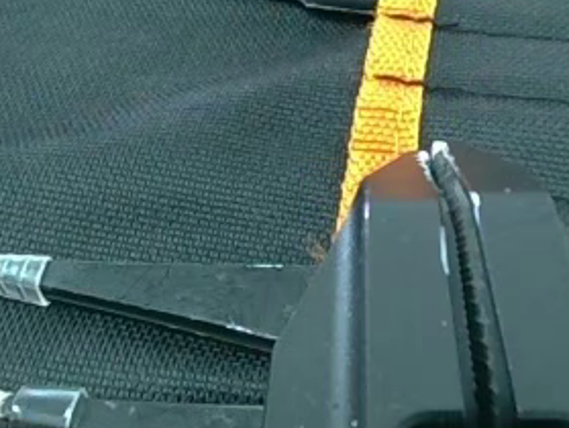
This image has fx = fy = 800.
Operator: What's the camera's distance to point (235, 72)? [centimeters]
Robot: 14.0 cm
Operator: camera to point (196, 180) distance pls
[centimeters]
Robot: 12.4 cm
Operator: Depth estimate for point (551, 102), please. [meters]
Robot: 0.124 m
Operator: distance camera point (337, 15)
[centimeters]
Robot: 14.7 cm
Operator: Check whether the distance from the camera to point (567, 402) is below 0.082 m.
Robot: yes
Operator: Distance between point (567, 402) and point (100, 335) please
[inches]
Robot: 2.8 in
